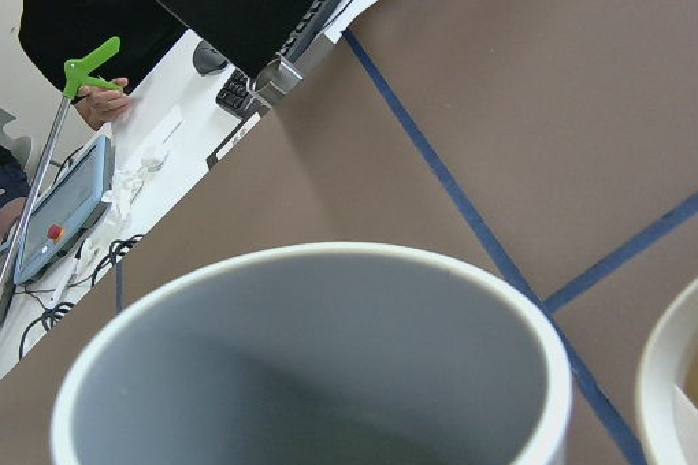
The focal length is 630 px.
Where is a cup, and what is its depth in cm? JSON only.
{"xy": [319, 382], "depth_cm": 14.4}
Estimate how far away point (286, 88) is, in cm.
73.4
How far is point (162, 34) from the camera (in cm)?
151.9
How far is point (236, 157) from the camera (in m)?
0.725
